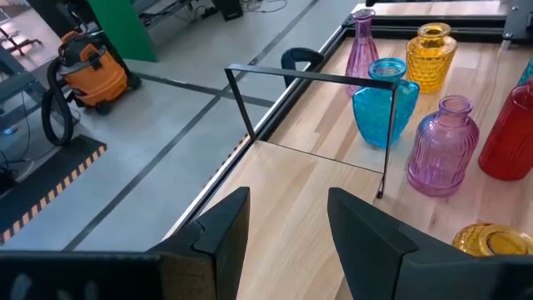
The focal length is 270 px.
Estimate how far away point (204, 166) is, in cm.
171.5
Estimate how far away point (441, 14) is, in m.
0.609
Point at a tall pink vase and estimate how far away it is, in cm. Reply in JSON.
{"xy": [363, 55], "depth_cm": 44.6}
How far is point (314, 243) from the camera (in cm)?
29.9
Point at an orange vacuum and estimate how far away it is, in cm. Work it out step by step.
Location: (89, 69)
Endpoints: (41, 109), (116, 50)
Size in the image = √((116 - 41)² + (109 - 50)²) = 95 px
True size ≈ 82.6 cm
Distance = focal length × true size / size in the image = 270 × 82.6 / 95 = 234.8 cm
